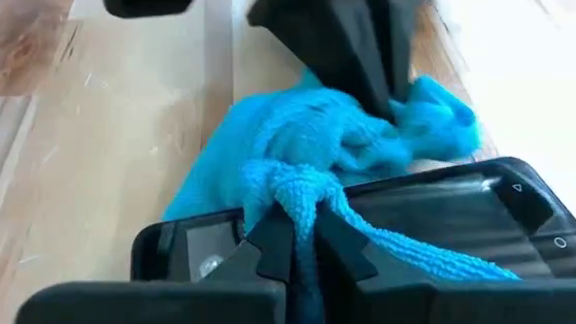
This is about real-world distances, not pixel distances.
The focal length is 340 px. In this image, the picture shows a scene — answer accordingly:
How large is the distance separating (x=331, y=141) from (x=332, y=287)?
2.62 inches

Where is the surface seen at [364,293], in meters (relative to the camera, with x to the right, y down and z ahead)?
(0.012, 0.021, 0.055)

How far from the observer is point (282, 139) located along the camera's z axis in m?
0.13

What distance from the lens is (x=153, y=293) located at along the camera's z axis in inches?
1.35

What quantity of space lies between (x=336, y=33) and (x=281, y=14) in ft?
0.08

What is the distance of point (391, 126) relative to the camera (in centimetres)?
14.4

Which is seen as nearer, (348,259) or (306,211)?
(348,259)

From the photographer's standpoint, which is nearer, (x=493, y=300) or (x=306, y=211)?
(x=493, y=300)

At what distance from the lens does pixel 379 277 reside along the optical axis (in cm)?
6.1

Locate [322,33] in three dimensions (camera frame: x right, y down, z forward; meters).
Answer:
(0.013, -0.051, 0.135)

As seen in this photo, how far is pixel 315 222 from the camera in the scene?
88 millimetres

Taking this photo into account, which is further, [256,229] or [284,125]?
[284,125]

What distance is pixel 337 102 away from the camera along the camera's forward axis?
138 mm

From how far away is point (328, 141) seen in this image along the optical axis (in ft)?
0.42

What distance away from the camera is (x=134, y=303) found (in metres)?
0.03
